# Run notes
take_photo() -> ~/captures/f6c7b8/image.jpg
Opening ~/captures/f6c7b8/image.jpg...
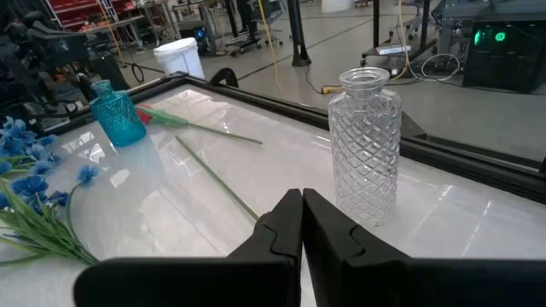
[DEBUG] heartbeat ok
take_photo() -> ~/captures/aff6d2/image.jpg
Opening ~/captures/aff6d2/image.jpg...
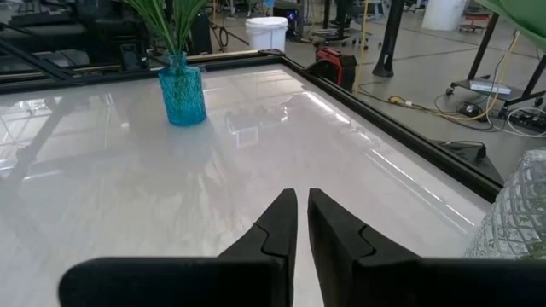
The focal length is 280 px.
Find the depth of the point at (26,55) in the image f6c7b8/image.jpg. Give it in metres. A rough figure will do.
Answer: 0.4
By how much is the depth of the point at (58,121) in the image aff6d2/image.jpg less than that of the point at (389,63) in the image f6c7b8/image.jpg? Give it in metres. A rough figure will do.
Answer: 2.4
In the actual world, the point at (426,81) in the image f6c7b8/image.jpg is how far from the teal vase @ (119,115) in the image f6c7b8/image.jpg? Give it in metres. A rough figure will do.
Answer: 2.6
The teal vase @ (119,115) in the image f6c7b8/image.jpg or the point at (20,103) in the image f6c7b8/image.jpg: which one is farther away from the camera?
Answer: point at (20,103) in the image f6c7b8/image.jpg
